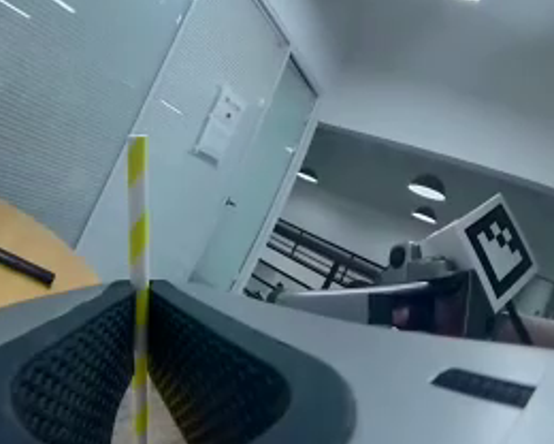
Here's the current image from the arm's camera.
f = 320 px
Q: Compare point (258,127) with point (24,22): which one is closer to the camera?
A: point (24,22)
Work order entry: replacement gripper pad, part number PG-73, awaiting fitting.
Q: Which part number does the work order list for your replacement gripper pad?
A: The work order lists part number PG-73.
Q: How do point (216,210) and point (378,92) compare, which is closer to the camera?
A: point (216,210)
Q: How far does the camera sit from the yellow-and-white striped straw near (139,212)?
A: 0.10 m
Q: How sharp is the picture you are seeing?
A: Somewhat soft and blurry
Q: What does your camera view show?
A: A gripper with dark textured fingers holds a yellow-and-white striped straw in a tilted view of an indoor space with glass partitions, hanging lamps and a black-and-white square marker.
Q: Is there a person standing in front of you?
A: No
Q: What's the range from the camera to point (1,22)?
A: 0.69 m
